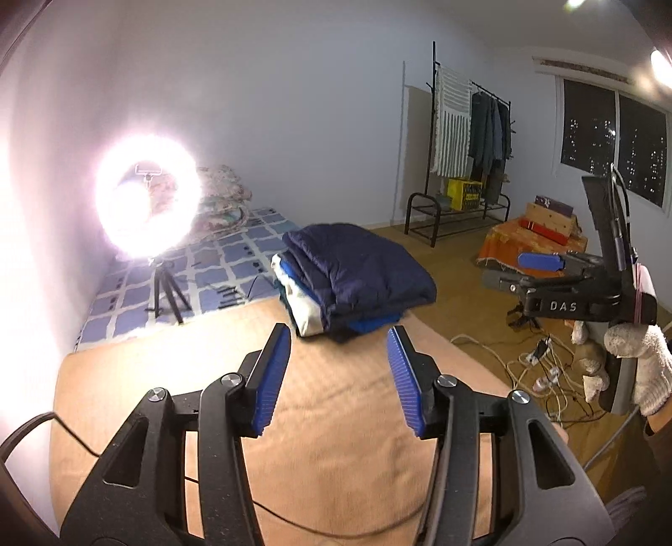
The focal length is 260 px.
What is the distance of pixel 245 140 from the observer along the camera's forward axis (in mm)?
1443

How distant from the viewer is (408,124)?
203.9cm

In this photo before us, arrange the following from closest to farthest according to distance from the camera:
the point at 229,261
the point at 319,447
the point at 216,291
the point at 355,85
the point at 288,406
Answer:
1. the point at 319,447
2. the point at 288,406
3. the point at 216,291
4. the point at 229,261
5. the point at 355,85

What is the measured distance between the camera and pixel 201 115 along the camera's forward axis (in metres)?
1.226

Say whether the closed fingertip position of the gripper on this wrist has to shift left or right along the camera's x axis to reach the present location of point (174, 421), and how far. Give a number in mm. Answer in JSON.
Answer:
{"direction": "left", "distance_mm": 53}

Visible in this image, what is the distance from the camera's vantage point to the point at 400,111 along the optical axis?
194.5 centimetres

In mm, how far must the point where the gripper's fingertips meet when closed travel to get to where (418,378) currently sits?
57

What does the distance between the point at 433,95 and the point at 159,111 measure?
196.7 centimetres

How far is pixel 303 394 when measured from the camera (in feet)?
1.467

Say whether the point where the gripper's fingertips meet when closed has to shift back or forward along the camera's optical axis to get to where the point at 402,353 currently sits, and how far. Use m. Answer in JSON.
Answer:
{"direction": "back", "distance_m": 0.034}

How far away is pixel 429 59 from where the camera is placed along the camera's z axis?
181.5 cm

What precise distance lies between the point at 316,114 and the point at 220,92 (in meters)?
0.701

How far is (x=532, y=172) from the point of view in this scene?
232.3 centimetres

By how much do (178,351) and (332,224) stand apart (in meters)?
0.547

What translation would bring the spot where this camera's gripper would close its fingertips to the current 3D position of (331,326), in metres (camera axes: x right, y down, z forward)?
(-0.008, 0.087, 0.364)

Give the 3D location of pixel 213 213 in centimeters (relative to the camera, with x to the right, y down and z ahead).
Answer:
(-58.0, -23.6, 111.2)

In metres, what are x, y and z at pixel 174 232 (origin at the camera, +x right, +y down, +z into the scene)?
(-0.405, -0.080, 0.554)

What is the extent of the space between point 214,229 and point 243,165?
23.25 inches

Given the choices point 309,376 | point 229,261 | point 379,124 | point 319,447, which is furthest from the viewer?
point 379,124

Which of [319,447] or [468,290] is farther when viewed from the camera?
[468,290]

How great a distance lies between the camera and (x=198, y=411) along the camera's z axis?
0.066m

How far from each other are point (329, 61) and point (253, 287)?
5.548 ft

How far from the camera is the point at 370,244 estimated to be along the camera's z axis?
2.229 ft

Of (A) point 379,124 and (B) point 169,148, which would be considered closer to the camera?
(B) point 169,148

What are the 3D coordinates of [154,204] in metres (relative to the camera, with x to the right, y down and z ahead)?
(-0.446, -0.146, 0.508)

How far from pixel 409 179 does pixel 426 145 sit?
40.9cm
